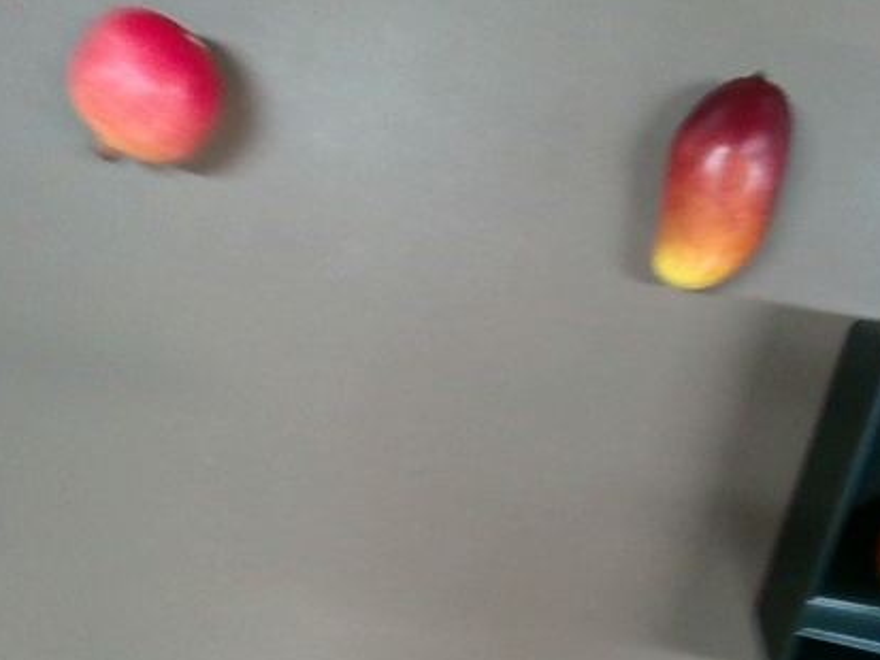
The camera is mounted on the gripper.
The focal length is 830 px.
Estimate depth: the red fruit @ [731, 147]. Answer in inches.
17.6

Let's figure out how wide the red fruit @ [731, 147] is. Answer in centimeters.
6.3

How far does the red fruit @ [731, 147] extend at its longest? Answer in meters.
0.116

